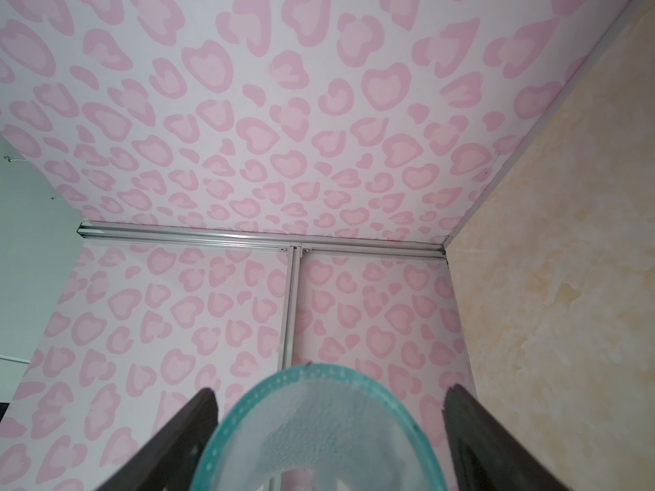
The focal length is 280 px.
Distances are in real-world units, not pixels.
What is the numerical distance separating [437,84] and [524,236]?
25.9 centimetres

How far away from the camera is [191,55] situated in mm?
396

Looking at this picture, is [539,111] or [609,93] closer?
[609,93]

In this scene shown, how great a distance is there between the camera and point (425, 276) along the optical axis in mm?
745

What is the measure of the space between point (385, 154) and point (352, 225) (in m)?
0.221

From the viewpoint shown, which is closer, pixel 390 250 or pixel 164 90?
pixel 164 90

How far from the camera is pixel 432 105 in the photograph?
43.7 cm

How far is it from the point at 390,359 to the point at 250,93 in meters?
0.584

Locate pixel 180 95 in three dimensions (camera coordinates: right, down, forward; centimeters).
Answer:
(-23.8, -22.7, 44.4)

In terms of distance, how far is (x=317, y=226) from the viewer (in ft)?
2.324

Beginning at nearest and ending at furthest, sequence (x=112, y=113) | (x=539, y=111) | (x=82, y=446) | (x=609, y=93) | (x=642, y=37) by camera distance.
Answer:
(x=642, y=37)
(x=609, y=93)
(x=539, y=111)
(x=112, y=113)
(x=82, y=446)

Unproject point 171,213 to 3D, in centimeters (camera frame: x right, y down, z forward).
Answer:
(-39.3, -7.5, 69.0)

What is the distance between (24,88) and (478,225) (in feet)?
2.742

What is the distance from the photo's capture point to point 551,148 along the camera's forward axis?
1.304 ft

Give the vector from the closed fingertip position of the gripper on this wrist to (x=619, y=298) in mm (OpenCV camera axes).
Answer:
(318, 2, 204)

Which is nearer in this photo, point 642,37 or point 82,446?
point 642,37

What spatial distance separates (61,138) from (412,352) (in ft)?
2.747

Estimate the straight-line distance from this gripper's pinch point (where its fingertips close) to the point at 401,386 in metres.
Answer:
0.602

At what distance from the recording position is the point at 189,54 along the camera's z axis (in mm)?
395

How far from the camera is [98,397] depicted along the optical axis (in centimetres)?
57.2

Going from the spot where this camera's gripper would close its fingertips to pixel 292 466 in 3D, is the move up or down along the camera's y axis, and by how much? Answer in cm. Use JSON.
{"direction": "down", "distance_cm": 2.8}

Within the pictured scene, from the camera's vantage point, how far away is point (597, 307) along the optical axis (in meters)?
0.323

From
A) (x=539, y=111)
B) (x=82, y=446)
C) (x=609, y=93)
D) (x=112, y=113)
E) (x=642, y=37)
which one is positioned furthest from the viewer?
(x=82, y=446)

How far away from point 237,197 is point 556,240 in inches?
23.25

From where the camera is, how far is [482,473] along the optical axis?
78 mm

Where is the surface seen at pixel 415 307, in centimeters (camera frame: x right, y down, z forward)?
(22.6, 14.9, 70.5)

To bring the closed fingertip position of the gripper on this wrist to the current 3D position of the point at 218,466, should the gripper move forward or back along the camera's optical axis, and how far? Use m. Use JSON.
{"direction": "back", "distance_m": 0.030}
